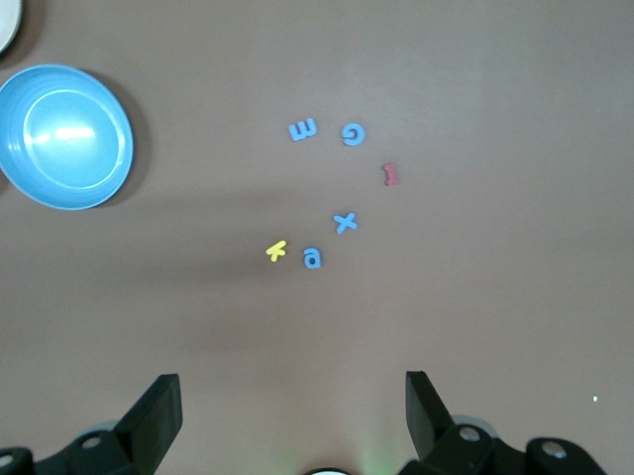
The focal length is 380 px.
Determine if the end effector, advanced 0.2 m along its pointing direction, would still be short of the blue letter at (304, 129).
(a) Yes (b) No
a
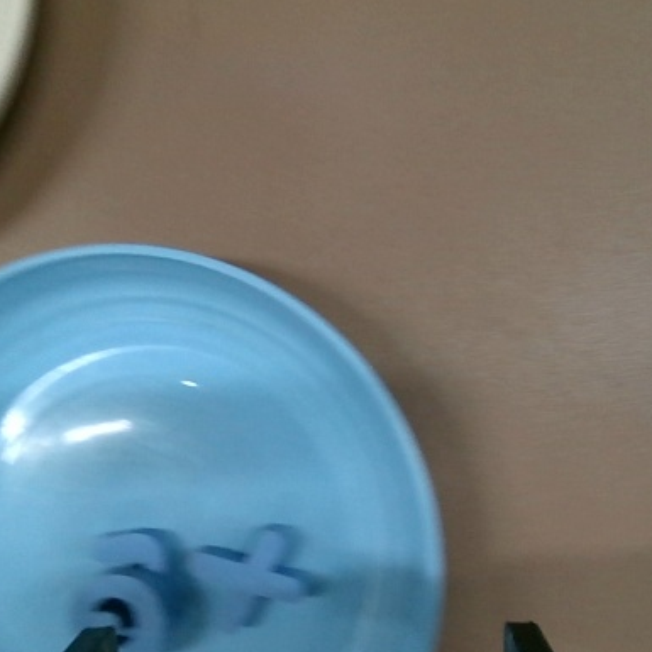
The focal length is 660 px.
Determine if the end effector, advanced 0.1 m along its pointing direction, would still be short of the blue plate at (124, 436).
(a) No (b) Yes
a
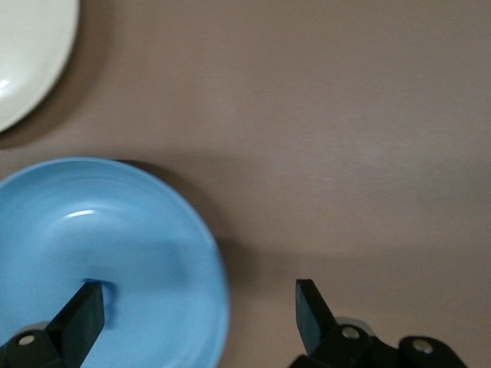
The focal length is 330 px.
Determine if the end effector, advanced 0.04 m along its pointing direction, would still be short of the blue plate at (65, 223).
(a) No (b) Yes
b
